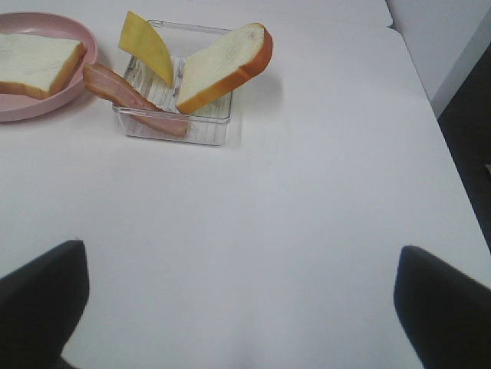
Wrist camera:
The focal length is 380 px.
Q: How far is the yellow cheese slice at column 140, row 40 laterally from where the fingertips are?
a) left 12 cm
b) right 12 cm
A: a
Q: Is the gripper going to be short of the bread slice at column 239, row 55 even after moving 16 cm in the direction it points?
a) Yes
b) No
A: a
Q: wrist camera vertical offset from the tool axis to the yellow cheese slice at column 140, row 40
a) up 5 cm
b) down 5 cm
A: a
